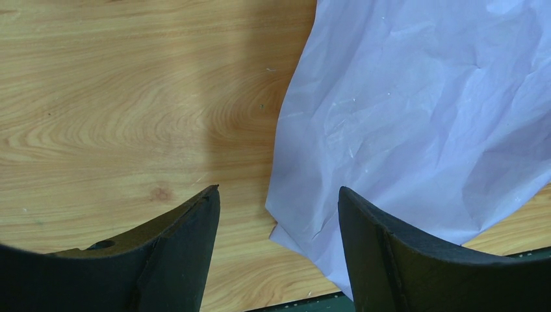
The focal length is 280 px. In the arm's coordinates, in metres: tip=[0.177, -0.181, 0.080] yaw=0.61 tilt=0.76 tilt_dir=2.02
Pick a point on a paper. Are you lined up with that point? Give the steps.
Paper: at (414, 123)
Where the gripper would land if lowered vertically: (276, 189)
Gap right in the image ≈ 0.085 m
Gap up in the image ≈ 0.037 m
Image right, in the arm's axes = (cos(yaw), sin(yaw)) = (cos(0.61), sin(0.61)) = (0.820, 0.573)
Image up, in the arm's axes = (-sin(yaw), cos(yaw)) = (-0.573, 0.820)
Move = gap right × image right + gap up × image up = 0.085 × (0.820, 0.573) + 0.037 × (-0.573, 0.820) = (0.048, 0.079) m
Goal = tip + move = (0.177, -0.181) + (0.048, 0.079) = (0.225, -0.102) m
Length of the move = √(0.048² + 0.079²) = 0.092 m
Lined up (within 0.02 m)? 0.092 ≥ 0.02, so no
